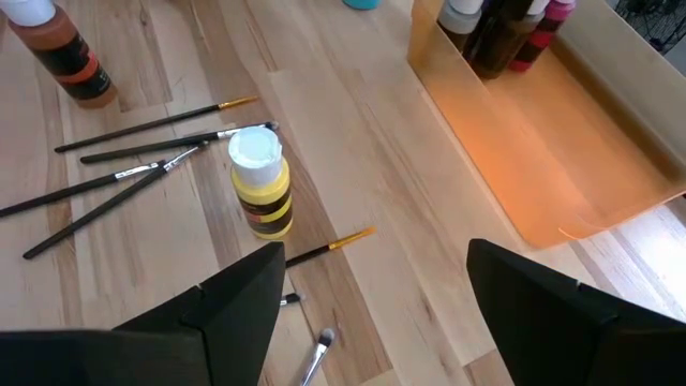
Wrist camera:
Question: If this image were rotated 180 degrees, which side of the brush at pixel (241, 101) would the gripper be on, right or left?
A: left B: right
Answer: A

Question: Suppose the dark brown paint bottle at pixel (41, 25) stays put and the gripper edges right from the camera's view. Does the gap between them shrink?
A: yes B: no
Answer: B

Question: What sign is the magenta bottle at pixel (541, 42)'s horizontal offset from centre if rightward counts as positive, positive or negative?
A: positive B: negative
Answer: A

Question: Suppose the photo fades out column by column, beginning on the right. Is the dark brown paint bottle at pixel (41, 25) gone before the middle of the picture?
A: yes B: no
Answer: B

Question: After exchanging the positions of the yellow bottle at pixel (261, 175) and the magenta bottle at pixel (541, 42), would the camera see the magenta bottle at pixel (541, 42) as the more distant of the two?
A: yes B: no
Answer: B

Question: Reading the photo row by row from the bottom, which of the magenta bottle at pixel (541, 42) or the yellow bottle at pixel (261, 175) would you reach first?
A: the magenta bottle B: the yellow bottle
Answer: B

